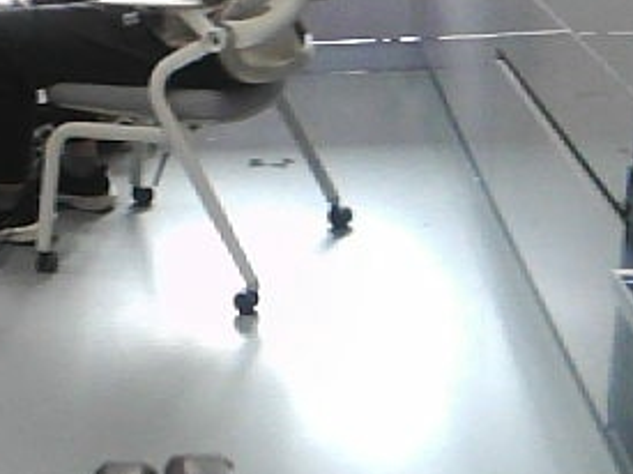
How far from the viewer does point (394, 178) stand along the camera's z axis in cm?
296.6

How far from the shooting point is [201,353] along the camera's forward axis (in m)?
2.13

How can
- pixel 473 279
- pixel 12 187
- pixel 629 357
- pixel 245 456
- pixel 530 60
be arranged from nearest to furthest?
pixel 629 357 → pixel 245 456 → pixel 530 60 → pixel 473 279 → pixel 12 187

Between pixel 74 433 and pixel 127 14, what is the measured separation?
83.4 centimetres

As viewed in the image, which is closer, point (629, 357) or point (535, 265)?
point (629, 357)

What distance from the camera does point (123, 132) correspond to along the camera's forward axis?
2.27m

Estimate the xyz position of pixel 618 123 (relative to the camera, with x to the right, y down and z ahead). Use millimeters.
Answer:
(388, -148, 1567)

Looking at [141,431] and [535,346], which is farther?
[535,346]

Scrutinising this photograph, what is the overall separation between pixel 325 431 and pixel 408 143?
1470 mm

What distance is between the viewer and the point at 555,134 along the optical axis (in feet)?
6.44

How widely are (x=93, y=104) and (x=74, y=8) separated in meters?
0.20

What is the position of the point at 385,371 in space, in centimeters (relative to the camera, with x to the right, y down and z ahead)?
(12.1, 24.1, 206.2)

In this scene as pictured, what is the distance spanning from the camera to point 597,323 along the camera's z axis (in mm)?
1775

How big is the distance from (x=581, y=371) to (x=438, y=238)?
0.75 metres

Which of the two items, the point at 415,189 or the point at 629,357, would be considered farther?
the point at 415,189

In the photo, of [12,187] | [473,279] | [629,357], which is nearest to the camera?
[629,357]

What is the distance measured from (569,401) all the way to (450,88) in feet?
4.82

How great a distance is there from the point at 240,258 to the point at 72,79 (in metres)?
0.51

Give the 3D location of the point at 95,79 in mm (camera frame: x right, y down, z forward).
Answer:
(-443, -319, 2265)

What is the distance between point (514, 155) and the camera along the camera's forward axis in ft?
7.78

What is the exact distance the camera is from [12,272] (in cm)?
247.1

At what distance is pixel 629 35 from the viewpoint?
4.854ft

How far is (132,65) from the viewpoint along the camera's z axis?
2.22 meters
